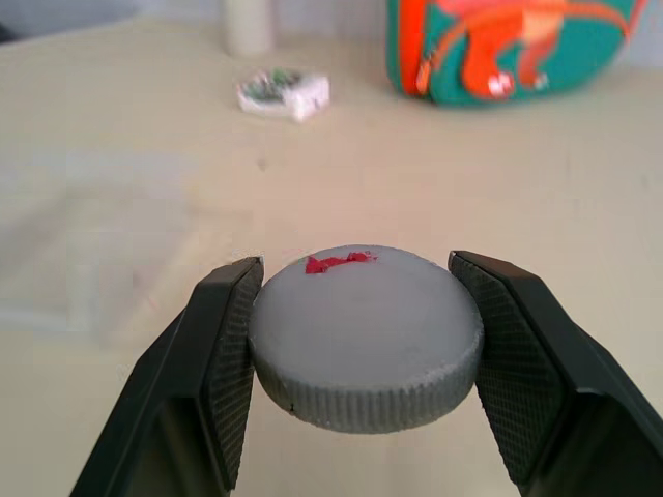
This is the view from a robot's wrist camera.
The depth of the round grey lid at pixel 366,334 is 74 mm.
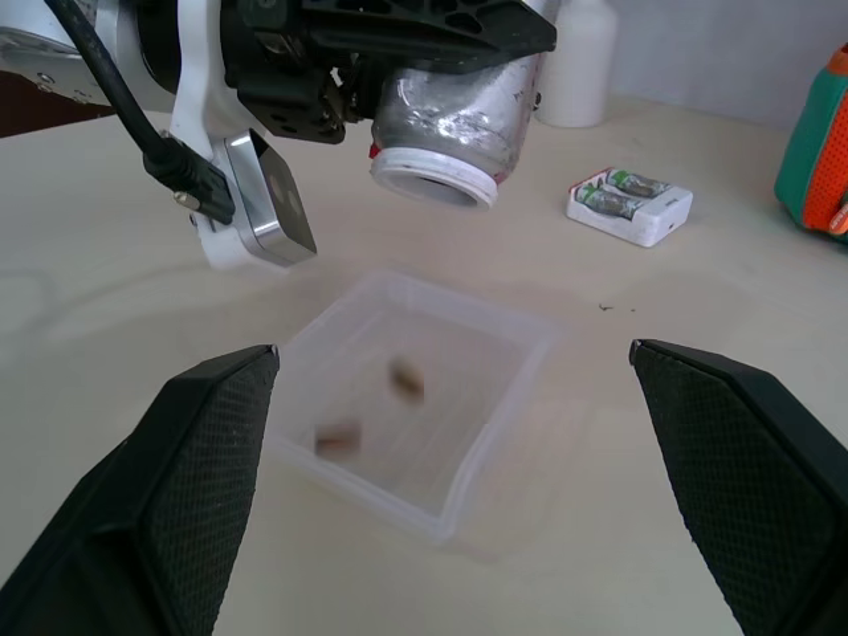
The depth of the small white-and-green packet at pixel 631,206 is 371 mm.
